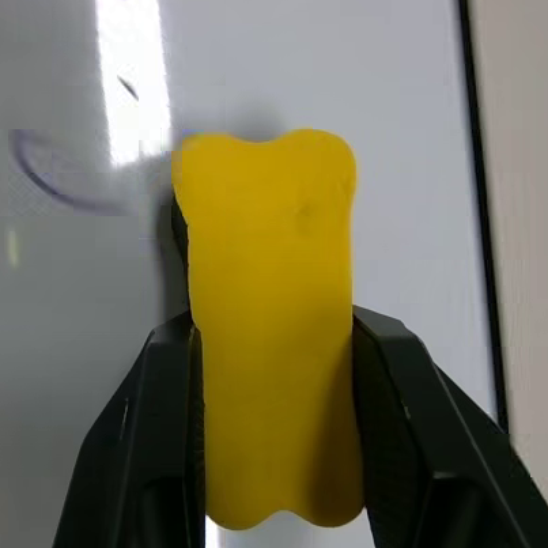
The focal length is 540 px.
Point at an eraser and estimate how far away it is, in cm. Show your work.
Location: (267, 322)
Opposite edges: (263, 141), (274, 512)
Apparent span = √((274 − 263)² + (512 − 141)²) = 371 px
Real span ≈ 6.1 cm
Distance from the camera = focal length × real span / apparent span = 540 × 6.1 / 371 = 8.9 cm
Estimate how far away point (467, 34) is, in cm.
13.0
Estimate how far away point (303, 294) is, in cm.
8.9
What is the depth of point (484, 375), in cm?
13.2
